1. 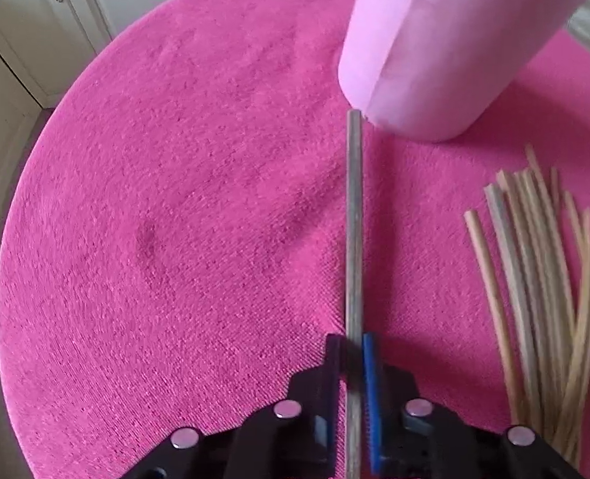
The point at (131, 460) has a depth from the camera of 98 mm.
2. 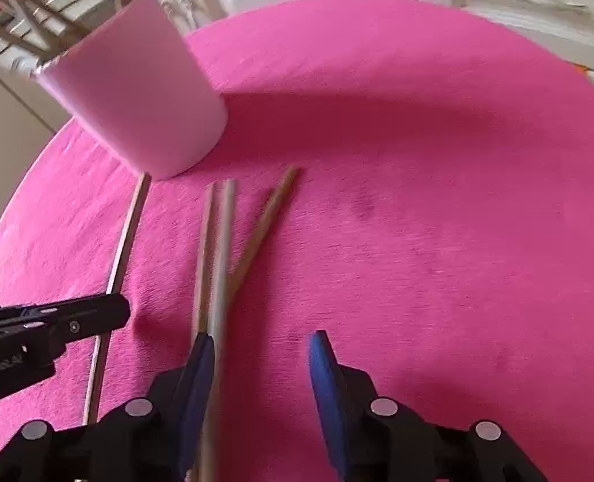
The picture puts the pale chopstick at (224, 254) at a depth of 172 mm.
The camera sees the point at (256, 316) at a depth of 156 mm.
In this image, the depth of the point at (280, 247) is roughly 169 mm.
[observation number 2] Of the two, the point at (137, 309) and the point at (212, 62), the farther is the point at (212, 62).
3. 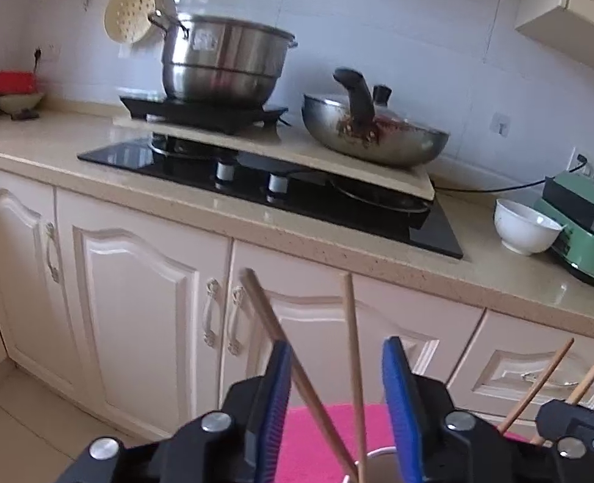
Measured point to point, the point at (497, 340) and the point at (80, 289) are 816 mm apart.
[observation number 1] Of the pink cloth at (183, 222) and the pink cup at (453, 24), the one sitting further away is the pink cloth.
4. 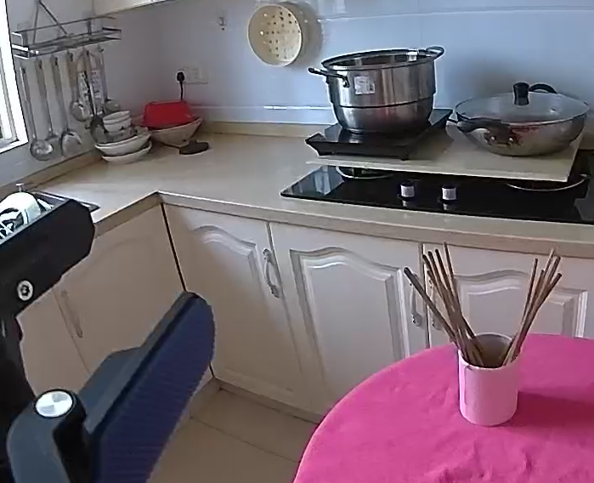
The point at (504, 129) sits 986 mm from the camera.
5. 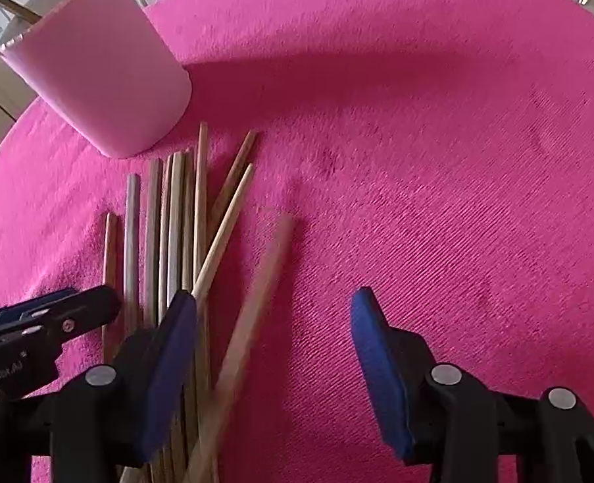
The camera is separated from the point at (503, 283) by 146 mm.
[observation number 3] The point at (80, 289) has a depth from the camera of 711 mm.
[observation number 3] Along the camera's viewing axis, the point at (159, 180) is 633 mm out.
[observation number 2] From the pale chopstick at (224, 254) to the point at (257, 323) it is 39 mm.
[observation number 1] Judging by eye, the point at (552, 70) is 160 mm from the camera.
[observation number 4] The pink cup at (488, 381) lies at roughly 619 mm from the camera.
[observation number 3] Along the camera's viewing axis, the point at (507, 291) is 494 mm out.
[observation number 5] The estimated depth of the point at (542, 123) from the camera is 166 mm.
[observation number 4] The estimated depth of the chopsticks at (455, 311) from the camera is 659 mm.
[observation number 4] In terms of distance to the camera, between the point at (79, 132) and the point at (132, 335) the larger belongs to the point at (79, 132).
